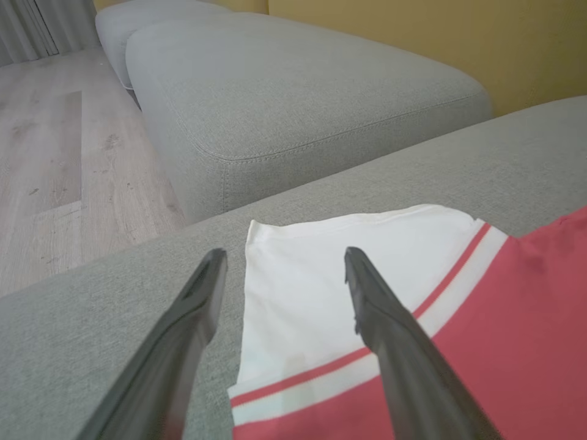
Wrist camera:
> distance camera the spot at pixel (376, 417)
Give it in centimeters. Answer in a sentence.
The spot at pixel (376, 417) is at a depth of 11.8cm.
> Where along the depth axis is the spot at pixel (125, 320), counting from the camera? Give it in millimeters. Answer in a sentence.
From the lens, the spot at pixel (125, 320) is about 167mm away.
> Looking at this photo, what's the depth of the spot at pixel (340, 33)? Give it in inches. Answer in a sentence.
The spot at pixel (340, 33) appears at a camera distance of 31.7in.
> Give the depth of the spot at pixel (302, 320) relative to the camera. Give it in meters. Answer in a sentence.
Looking through the camera, the spot at pixel (302, 320) is about 0.156m away.
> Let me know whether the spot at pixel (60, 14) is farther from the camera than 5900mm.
no
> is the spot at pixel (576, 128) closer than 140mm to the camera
no
